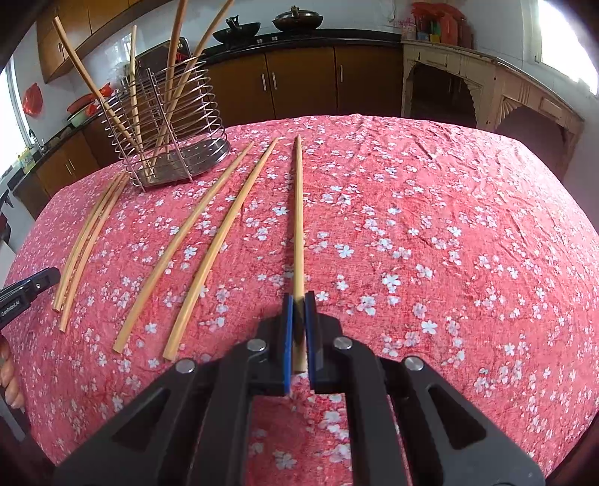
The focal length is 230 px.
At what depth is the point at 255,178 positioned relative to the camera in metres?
0.218

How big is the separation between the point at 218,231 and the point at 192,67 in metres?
0.171

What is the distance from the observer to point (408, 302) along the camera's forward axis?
12.4cm

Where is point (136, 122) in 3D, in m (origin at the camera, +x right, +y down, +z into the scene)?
(-0.194, -0.146, 0.195)

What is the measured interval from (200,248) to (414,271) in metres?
0.156

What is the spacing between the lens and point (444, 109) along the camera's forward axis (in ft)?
2.797

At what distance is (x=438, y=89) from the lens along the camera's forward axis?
3.303 ft

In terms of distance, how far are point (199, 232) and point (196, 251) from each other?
0.021m

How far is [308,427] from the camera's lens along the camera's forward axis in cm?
8.6

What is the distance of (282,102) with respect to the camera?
3.838 ft

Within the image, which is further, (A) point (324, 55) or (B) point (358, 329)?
(A) point (324, 55)

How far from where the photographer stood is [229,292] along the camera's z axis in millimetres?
141

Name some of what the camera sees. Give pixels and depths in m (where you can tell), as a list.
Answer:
- wire metal holder [165,123]
- single chopstick [298,216]: 0.176 m

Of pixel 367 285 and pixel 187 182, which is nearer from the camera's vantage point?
pixel 367 285

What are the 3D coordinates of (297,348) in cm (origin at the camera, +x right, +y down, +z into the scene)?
(0.0, 5.6, 11.3)

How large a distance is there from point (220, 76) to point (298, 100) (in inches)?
19.33

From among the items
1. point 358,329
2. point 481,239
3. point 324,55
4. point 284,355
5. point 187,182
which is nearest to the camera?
point 284,355

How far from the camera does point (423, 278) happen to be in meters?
0.133
